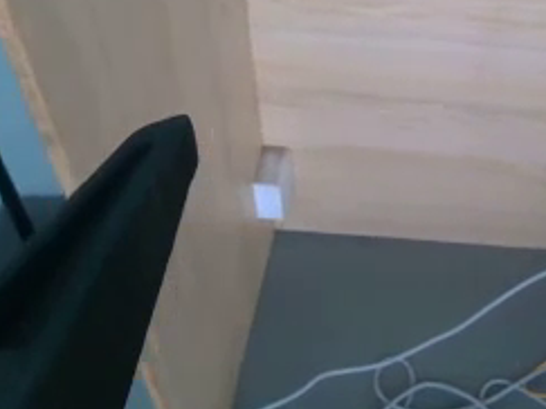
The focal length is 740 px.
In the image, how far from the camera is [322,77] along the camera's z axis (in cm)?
111.4

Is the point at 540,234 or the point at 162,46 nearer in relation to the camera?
the point at 162,46

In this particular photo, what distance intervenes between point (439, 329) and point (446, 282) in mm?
90

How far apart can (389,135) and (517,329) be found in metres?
0.387

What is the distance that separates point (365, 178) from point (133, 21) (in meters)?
0.646

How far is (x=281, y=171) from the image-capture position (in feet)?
3.984

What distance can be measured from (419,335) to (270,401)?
0.253 m

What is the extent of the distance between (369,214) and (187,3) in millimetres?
620

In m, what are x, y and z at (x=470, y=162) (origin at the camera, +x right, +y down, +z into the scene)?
(0.314, -0.062, 1.189)

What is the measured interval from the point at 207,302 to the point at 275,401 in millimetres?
282

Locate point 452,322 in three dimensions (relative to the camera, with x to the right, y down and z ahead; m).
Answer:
(0.297, 0.199, 1.249)

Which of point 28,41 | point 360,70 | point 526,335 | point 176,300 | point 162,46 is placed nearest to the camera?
point 28,41

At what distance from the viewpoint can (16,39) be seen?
1.697 ft

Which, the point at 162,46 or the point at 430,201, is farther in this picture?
the point at 430,201

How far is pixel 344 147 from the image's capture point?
3.975 feet

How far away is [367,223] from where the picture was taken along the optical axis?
4.426 ft

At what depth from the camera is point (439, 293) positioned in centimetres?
128.5

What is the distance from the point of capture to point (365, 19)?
40.18 inches

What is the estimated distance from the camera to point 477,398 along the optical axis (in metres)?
1.167

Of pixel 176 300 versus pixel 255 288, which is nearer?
pixel 176 300

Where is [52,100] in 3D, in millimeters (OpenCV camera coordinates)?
(-146, -71, 566)

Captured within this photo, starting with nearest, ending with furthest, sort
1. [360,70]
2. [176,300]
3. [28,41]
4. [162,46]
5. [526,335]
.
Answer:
[28,41]
[162,46]
[176,300]
[360,70]
[526,335]

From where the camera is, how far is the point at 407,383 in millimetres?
1199
